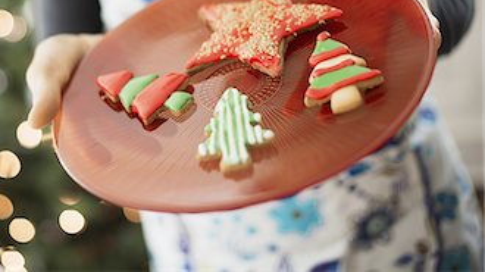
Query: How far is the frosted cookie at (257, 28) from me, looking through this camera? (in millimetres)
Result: 1073
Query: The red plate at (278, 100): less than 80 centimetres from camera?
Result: Nope.
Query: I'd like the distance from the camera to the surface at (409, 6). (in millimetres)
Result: 997
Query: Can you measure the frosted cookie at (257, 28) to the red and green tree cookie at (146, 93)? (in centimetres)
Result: 11
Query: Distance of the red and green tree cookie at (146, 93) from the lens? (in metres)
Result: 1.05
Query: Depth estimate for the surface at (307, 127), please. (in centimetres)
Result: 95
